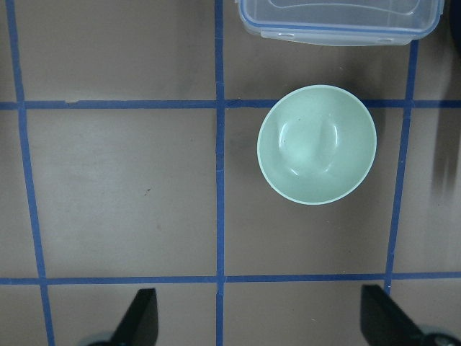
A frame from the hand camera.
From this photo, how wide is the green bowl at (x=318, y=136), in mm? No need to be exact.
134 mm.
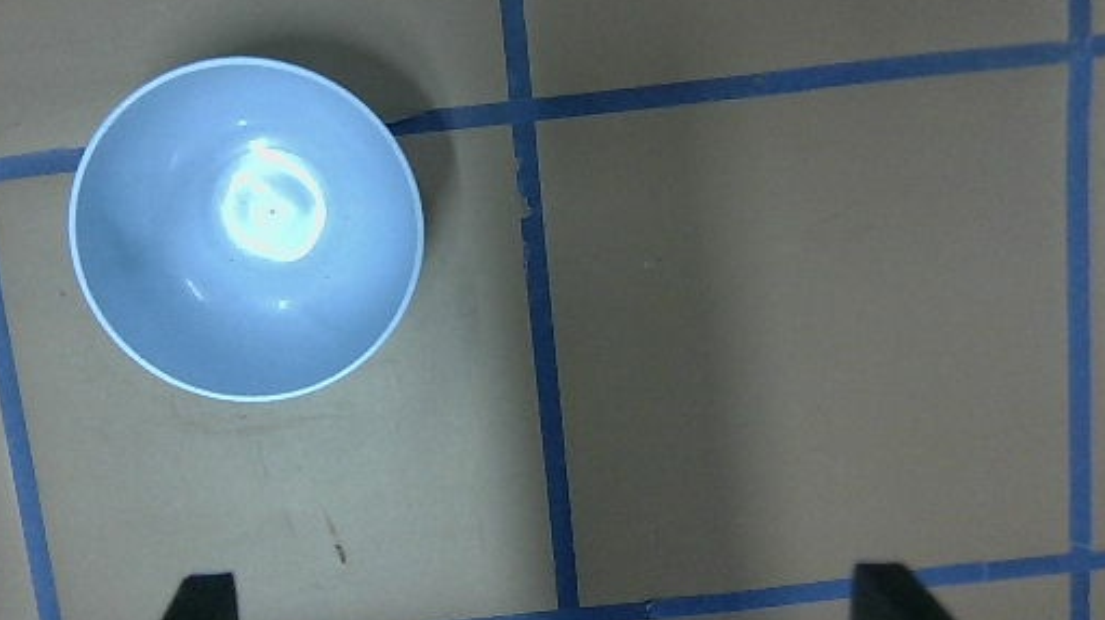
From this photo, how wide is the blue bowl at (x=249, y=227), in mm? No need to be exact.
135 mm.
